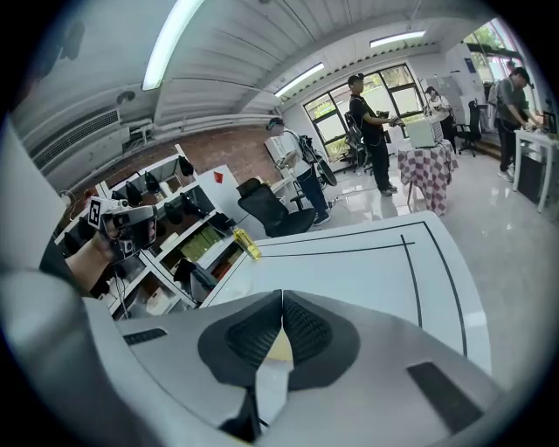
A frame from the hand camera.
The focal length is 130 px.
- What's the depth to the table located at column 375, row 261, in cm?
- 28.8 cm.
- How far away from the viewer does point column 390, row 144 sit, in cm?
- 318.5 cm.
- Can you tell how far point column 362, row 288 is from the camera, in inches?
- 9.9 in.
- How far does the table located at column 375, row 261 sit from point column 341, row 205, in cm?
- 240.1 cm.
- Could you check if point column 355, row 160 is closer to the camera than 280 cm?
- No.
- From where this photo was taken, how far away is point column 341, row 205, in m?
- 2.438 m.
